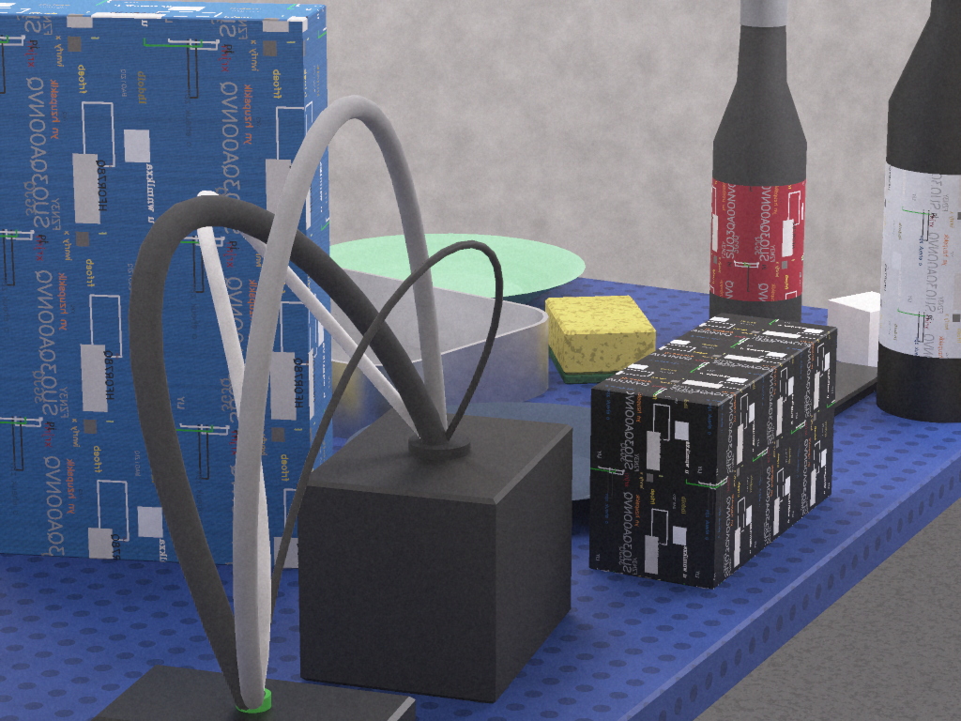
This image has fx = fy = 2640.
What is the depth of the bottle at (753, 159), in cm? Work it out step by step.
Real size ≈ 5.8 cm
Edges: (713, 159), (805, 161)
Apparent size = sqrt((805 - 713)^2 + (161 - 159)^2) = 92 px
Distance = focal length * real size / apparent size = 2640 * 5.8 / 92 = 166.4 cm
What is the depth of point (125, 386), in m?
1.315
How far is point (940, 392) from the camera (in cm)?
156.8
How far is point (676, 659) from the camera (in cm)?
121.1
